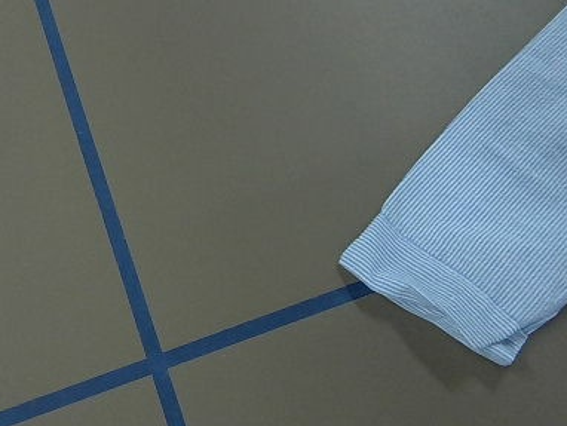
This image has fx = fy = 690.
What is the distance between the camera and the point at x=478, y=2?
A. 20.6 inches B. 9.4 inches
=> A
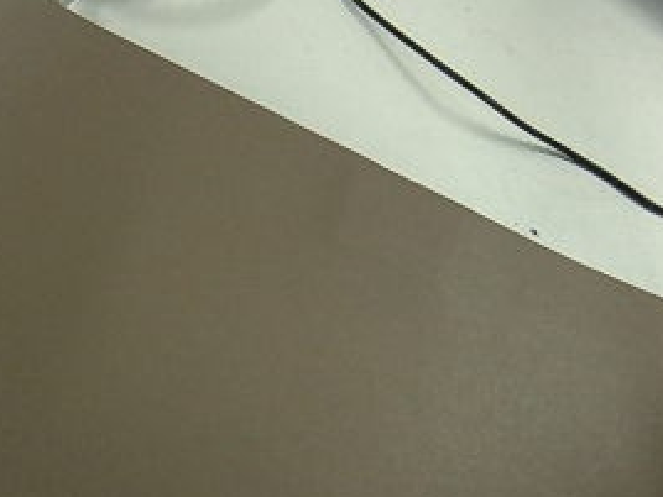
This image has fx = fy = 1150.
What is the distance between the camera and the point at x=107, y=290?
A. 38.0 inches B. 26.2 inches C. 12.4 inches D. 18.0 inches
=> C
